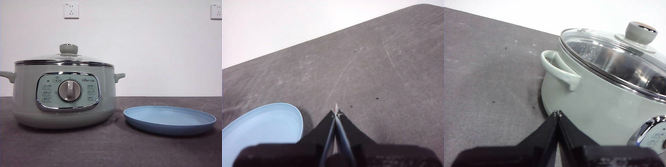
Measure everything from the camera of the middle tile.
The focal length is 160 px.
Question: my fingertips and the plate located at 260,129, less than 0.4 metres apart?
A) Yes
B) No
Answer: A

